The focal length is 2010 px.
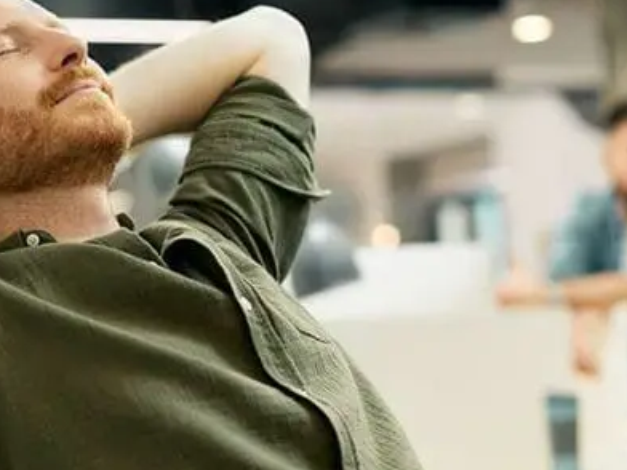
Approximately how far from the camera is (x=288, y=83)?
2.12 metres

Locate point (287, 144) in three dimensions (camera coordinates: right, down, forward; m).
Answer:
(-0.03, -0.09, 2.02)

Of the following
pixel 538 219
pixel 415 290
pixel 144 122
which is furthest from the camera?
pixel 538 219

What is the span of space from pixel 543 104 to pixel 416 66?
0.56m

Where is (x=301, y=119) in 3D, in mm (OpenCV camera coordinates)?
(-13, -120, 2076)

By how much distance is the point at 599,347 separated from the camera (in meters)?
4.34

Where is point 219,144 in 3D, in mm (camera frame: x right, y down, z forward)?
(-92, -89, 1982)

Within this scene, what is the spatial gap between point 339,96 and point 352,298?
2915mm

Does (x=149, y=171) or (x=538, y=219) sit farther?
(x=538, y=219)

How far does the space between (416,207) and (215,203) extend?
16.7 ft

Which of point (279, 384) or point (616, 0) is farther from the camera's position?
point (616, 0)

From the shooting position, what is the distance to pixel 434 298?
4.19 meters

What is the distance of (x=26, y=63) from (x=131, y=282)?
27 centimetres

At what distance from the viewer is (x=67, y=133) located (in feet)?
6.05

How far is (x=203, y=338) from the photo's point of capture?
5.74ft

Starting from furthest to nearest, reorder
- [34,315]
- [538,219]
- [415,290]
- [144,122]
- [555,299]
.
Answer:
[538,219], [555,299], [415,290], [144,122], [34,315]

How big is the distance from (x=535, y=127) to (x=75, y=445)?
5.94 m

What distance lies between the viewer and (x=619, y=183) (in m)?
5.39

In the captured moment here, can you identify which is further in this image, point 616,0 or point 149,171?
point 616,0

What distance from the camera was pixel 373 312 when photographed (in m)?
4.15

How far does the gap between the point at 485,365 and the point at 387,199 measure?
9.60 feet

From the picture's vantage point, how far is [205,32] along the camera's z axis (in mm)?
2094

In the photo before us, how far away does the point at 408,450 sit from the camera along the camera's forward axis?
6.03 ft
